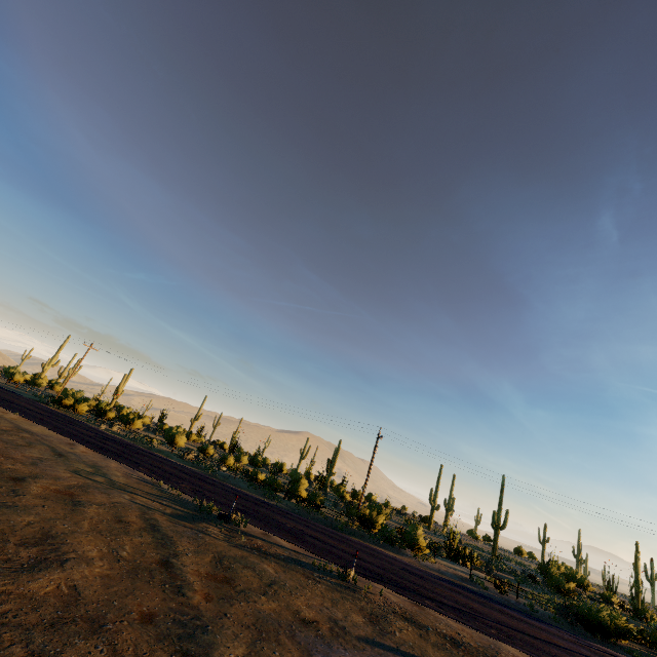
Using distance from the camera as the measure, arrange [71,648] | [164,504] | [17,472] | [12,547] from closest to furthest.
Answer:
1. [71,648]
2. [12,547]
3. [17,472]
4. [164,504]

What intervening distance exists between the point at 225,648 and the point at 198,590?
2.38m

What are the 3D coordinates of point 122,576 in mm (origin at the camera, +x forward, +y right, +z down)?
(8109, -5081, 6120)

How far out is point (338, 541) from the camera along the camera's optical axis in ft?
65.1

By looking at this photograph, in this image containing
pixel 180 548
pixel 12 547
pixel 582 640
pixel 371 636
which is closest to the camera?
pixel 12 547

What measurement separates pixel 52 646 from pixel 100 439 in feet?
80.7

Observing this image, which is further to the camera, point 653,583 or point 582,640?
point 653,583

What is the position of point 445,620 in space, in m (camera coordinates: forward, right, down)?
(12.68, 4.50, 11.27)

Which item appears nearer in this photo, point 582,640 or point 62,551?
point 62,551

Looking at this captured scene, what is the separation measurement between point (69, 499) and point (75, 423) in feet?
75.2

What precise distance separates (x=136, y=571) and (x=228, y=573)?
2.94m

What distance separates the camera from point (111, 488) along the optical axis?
1472 centimetres

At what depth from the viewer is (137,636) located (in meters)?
6.21

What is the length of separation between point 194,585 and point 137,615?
2.25 m

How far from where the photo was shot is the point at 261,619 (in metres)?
8.35

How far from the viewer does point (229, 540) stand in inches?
527

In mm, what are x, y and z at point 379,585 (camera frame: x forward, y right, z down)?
(14117, 2184, 11051)

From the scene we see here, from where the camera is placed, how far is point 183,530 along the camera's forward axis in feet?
41.5

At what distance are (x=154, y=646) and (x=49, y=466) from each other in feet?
41.3

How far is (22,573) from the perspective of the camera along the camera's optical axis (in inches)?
270

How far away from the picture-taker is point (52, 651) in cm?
523

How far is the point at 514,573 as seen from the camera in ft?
108
